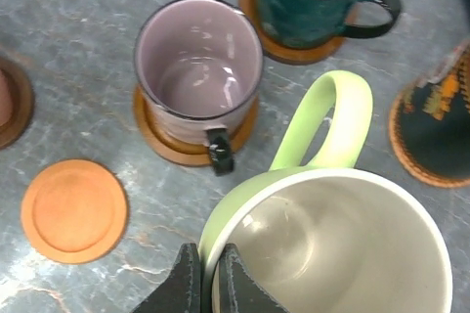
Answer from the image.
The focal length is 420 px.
(1) The pale green cup is the target. Which way does the plain orange coaster at (73,207) have to move in the image to reach it, right or left?
Solution: Right.
(2) Moving the pale green cup so it sits at the plain orange coaster at (73,207): farther from the camera, or closer to the camera?
Solution: Farther.
(3) Based on the photo, is the plain orange coaster at (73,207) too wide to grip with fingers that open to 7 cm? Answer yes or no.
Solution: Yes.
